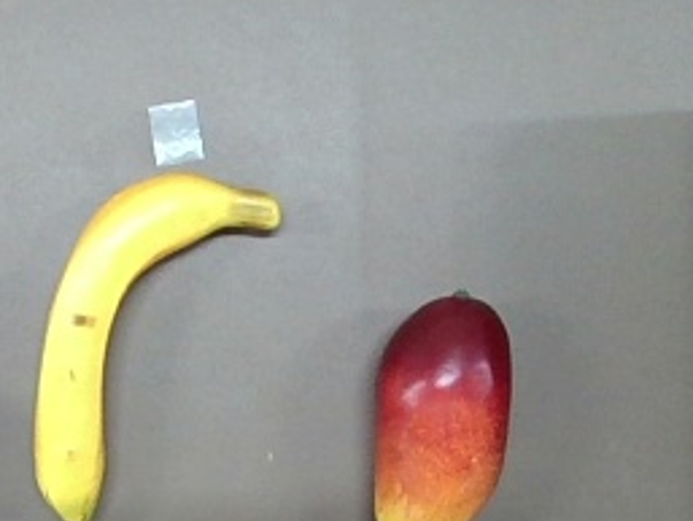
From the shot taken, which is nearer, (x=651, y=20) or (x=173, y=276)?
(x=173, y=276)

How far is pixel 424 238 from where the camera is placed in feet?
1.79

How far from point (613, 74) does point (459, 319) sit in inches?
6.03

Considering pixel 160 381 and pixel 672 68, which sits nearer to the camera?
pixel 160 381

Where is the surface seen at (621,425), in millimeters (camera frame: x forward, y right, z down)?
(558, 138, 86)

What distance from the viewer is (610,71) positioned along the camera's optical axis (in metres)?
0.56

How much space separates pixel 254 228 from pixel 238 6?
0.355 ft

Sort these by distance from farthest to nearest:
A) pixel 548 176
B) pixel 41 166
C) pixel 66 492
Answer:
pixel 548 176 → pixel 41 166 → pixel 66 492

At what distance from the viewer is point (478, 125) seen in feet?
1.81

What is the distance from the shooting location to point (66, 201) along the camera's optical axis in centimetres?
52.3

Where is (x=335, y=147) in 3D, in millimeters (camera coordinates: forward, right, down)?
(543, -7, -55)

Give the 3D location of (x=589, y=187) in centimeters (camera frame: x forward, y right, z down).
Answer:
(55.9, 11.7, -3.4)

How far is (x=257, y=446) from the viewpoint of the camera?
20.94 inches

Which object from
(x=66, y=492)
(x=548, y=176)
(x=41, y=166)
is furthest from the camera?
(x=548, y=176)

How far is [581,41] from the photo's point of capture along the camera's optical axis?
1.840 ft

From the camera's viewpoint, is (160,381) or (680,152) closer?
(160,381)

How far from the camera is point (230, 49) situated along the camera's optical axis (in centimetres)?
53.7

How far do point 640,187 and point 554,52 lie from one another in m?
0.08

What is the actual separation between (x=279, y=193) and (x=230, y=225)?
3.6cm

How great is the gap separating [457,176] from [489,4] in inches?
3.32

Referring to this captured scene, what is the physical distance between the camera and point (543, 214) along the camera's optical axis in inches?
21.87

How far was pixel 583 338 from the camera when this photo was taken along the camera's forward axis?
556mm

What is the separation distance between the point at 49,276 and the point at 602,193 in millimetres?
280
